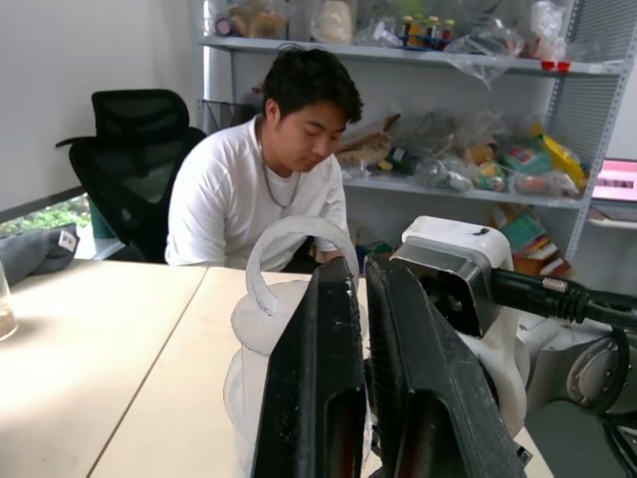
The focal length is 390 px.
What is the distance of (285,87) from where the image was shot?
2.558 ft

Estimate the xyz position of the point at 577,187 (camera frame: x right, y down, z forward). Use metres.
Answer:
(0.981, -0.206, 1.483)

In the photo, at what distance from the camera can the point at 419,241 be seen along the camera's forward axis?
0.172 metres

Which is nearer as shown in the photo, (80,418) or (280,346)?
(280,346)

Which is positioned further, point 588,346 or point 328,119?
point 328,119

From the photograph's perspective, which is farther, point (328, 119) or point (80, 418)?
point (328, 119)

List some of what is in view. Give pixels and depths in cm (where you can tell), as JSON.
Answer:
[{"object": "white plunger", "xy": [284, 263]}, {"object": "person", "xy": [269, 189], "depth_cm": 91.3}]

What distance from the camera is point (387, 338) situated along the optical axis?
0.225 feet

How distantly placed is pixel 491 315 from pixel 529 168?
158.9 centimetres

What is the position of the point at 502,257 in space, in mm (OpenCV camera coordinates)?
(75, 7, 162)

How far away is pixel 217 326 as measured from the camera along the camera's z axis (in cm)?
49.6

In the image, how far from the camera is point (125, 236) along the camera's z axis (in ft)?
3.597

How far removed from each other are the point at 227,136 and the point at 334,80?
27.2 centimetres

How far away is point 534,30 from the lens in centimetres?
127.4

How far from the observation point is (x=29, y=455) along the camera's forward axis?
12.23 inches

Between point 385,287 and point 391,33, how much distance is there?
1548 mm

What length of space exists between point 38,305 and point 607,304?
58.8cm

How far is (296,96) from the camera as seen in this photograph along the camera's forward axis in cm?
77.6
